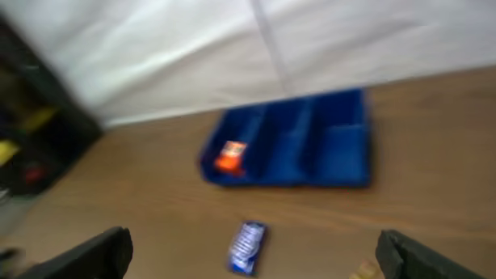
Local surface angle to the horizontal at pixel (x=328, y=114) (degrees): 83
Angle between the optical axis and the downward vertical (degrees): 54
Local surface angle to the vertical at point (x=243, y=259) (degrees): 85
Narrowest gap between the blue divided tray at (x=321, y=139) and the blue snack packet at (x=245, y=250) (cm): 7.1
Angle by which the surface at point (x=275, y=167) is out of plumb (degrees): 89
